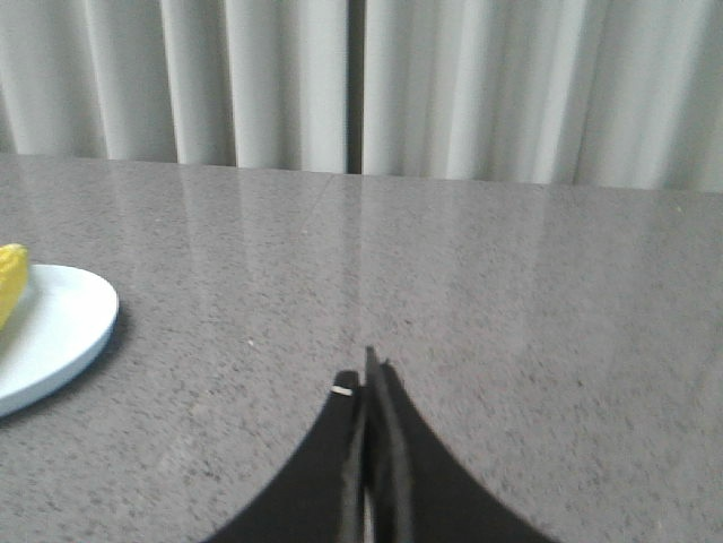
The distance between the lens and the point at (179,378) is 360 millimeters.
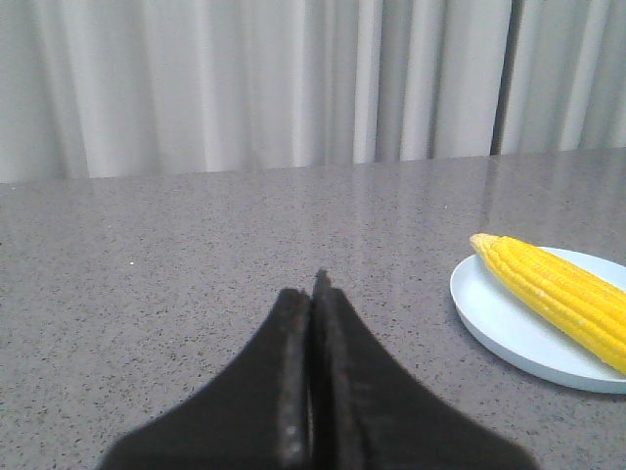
The distance between the lens and the point at (153,154) is 751 millimeters.
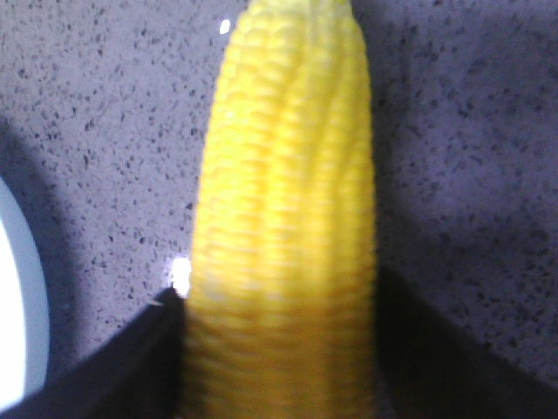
The distance between the lens and the point at (389,367) is 108 millimeters.
